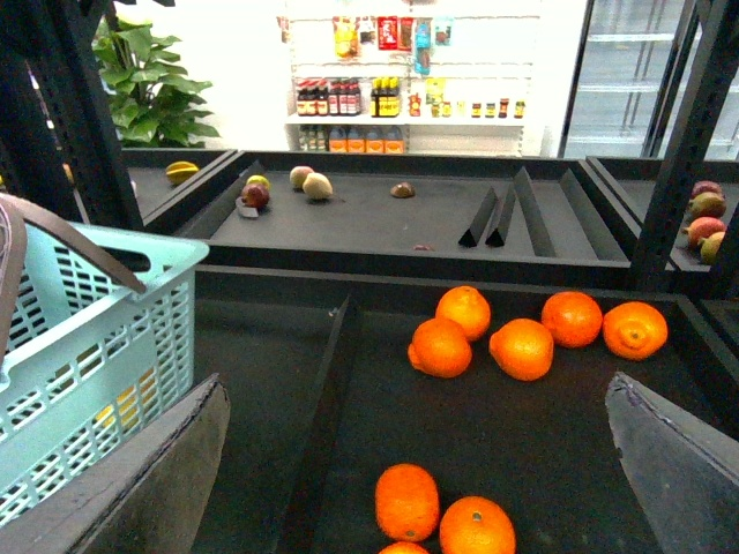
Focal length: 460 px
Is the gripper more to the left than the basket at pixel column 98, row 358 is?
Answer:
No.
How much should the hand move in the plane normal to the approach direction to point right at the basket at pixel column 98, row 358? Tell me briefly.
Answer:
You'd move 24.0 centimetres left and 18.1 centimetres down.
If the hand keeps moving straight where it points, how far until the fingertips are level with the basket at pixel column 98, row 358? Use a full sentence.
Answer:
For the fingertips to be even with the basket at pixel column 98, row 358, the arm must advance 22.7 centimetres.
